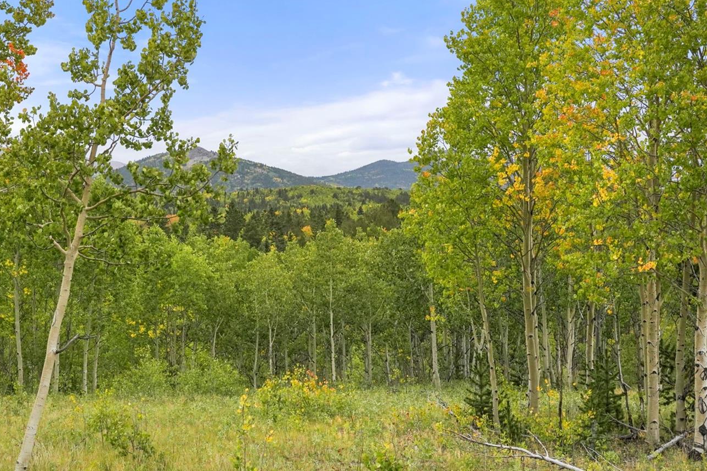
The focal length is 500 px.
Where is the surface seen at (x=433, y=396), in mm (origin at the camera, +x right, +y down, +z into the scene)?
(4111, 8294, 25461)

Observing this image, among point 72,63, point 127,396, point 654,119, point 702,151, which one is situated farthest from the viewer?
point 127,396

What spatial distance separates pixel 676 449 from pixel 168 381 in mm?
32488

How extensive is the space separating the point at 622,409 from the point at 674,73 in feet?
33.8

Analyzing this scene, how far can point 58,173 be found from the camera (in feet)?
25.6

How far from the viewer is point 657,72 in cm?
1107

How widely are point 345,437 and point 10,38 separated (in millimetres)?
12512

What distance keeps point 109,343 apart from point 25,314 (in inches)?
261

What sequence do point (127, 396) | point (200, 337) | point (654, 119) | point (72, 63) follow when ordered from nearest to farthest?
point (72, 63)
point (654, 119)
point (127, 396)
point (200, 337)

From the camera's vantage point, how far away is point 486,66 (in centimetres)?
1366

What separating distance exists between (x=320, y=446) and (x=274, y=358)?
53292mm

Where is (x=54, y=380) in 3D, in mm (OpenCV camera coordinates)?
(-20415, 9966, 35207)

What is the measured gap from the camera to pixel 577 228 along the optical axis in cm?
1322

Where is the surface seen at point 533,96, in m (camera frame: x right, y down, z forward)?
(4.96, -3.80, 13.59)

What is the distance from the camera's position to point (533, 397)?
14135 mm

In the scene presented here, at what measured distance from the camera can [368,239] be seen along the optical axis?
69045 mm

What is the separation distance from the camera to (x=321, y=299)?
152 ft

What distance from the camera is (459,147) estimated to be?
542 inches

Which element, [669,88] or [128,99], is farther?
[669,88]

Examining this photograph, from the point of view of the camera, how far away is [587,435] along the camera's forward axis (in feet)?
43.5

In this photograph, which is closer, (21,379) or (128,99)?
(128,99)

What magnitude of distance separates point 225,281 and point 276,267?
555 cm

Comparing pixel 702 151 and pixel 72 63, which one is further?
pixel 702 151
